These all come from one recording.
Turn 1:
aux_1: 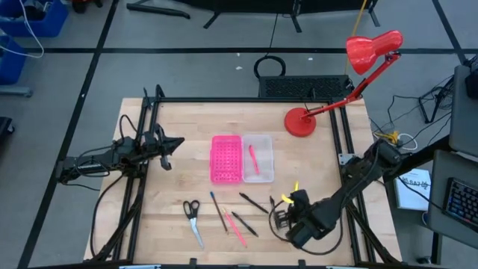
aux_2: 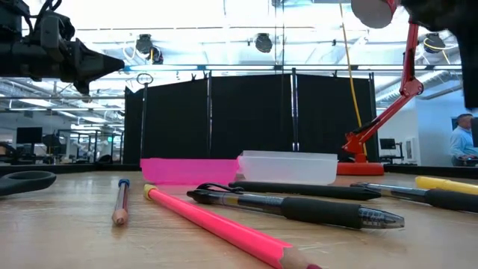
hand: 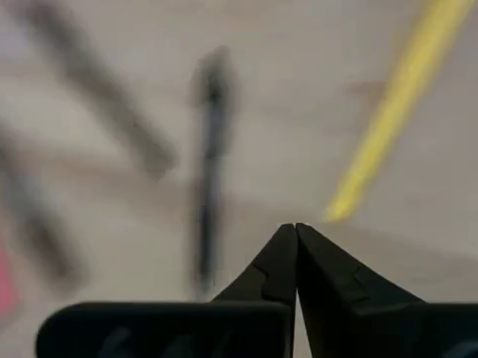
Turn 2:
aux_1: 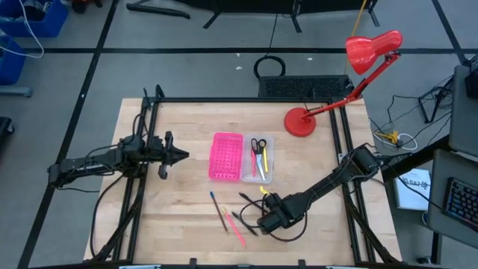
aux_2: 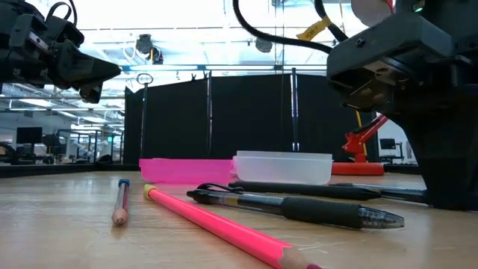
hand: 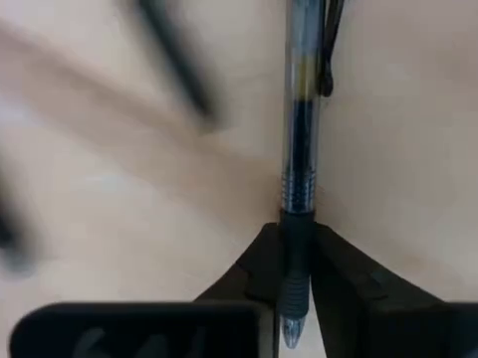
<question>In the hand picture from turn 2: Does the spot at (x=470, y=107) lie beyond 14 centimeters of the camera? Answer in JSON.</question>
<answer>{"value": false}</answer>
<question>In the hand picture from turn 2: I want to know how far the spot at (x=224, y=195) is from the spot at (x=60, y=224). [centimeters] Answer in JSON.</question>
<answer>{"value_cm": 5.8}</answer>
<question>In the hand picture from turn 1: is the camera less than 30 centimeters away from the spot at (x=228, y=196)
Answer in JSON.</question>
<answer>{"value": true}</answer>
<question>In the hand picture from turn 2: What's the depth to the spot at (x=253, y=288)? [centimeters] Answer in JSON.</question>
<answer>{"value_cm": 6.3}</answer>
